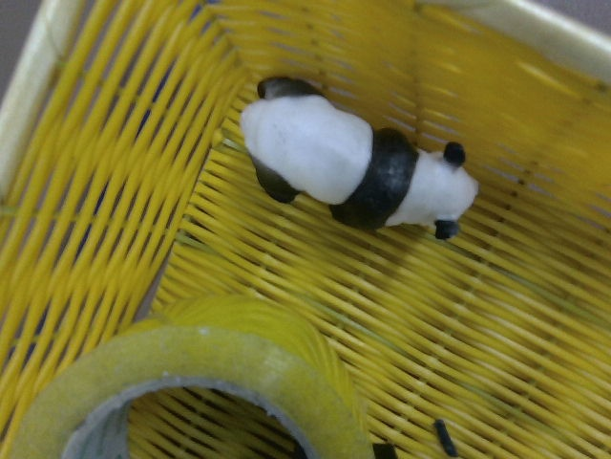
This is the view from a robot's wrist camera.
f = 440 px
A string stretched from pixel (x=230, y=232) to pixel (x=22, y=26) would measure 142 millimetres.
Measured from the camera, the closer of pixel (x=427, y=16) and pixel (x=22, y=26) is pixel (x=427, y=16).
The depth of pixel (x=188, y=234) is 207 millimetres.
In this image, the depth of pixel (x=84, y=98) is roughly 151 millimetres.
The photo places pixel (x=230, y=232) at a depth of 204 millimetres.
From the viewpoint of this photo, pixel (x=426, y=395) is 193 millimetres away.
